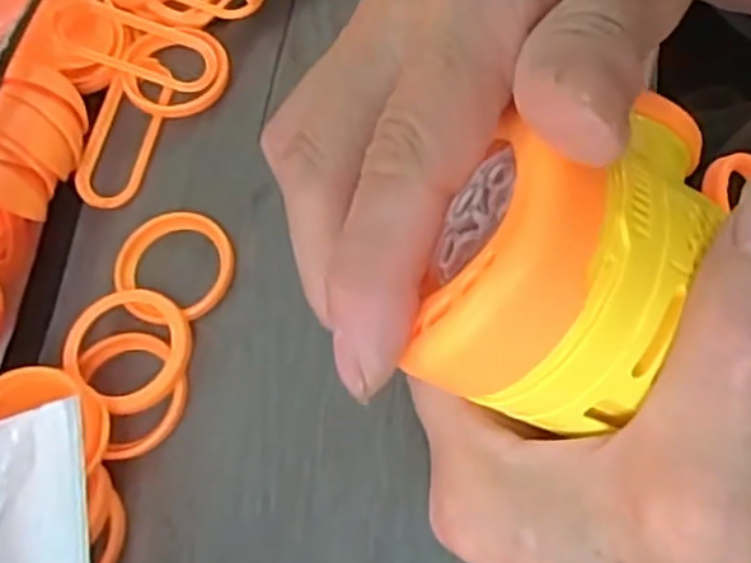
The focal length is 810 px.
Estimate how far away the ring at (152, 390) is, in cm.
23.6
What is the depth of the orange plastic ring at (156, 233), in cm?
25.2
